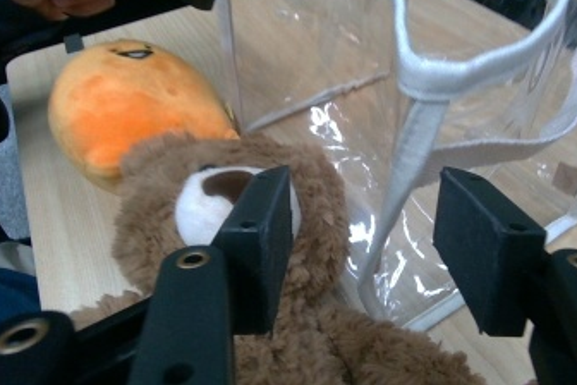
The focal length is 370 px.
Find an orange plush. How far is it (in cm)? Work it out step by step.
Position in the image: (131, 95)
Edge pixels: (56, 138), (201, 76)
Span in pixels = √((201 − 56)² + (138 − 76)²) = 158 px
Real span ≈ 11.9 cm
Depth = focal length × real span ÷ span in pixels = 370 × 11.9 ÷ 158 = 27.9 cm
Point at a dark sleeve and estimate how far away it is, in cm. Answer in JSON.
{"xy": [6, 28], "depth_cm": 28.2}
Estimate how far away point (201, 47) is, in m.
0.484
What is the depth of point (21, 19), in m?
0.279
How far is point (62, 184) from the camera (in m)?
0.341
